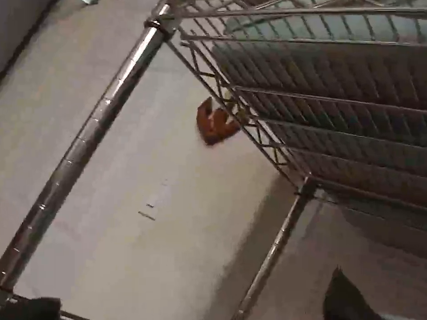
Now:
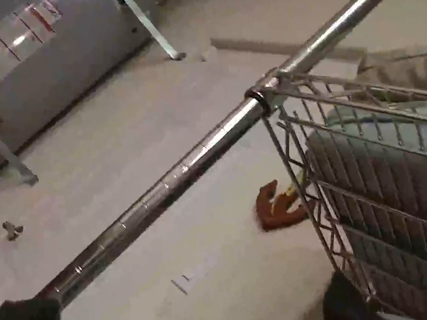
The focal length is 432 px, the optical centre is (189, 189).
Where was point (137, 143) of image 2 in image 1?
[74, 96]
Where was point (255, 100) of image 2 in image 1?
[154, 28]
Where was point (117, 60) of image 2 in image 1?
[34, 20]
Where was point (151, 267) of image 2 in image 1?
[117, 206]
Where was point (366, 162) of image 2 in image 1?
[260, 59]
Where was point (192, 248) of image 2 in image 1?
[150, 179]
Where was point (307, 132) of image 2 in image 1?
[208, 46]
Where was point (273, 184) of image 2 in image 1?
[208, 101]
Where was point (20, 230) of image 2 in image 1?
out of view
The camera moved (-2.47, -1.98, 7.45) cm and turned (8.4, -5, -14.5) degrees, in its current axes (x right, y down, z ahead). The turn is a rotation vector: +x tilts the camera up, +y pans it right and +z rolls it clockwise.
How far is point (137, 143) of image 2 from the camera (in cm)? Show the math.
Same point in image 1: (74, 96)
Lens distortion: small
Without the rotation = (74, 96) rotated by (-8.4, 5, 14.5) degrees = (133, 141)
Parallax in x = 133 - 137 = -4 px, too small to triangulate
Depth by eye ~ 166.7 cm
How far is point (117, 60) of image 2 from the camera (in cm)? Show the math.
Same point in image 1: (34, 20)
Lens distortion: too large to triangulate
Depth by eye ~ 217.9 cm
